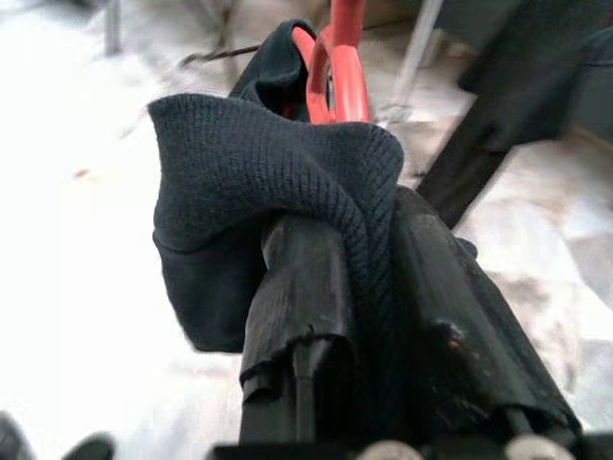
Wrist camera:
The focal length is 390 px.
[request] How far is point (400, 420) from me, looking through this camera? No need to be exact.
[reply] 61 mm
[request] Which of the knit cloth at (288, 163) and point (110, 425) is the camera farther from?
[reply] point (110, 425)
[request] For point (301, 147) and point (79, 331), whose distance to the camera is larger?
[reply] point (79, 331)
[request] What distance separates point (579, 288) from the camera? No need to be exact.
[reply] 1139 mm
